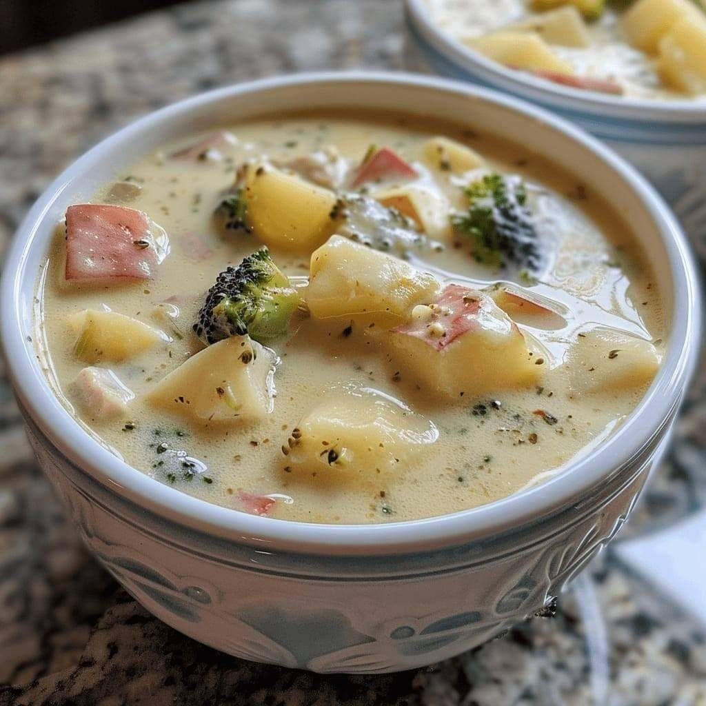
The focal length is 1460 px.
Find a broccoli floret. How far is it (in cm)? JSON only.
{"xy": [247, 301], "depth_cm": 29.6}
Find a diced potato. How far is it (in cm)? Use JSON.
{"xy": [357, 437], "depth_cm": 27.8}
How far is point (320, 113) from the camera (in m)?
0.384
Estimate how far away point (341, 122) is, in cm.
38.3
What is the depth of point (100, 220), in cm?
32.0
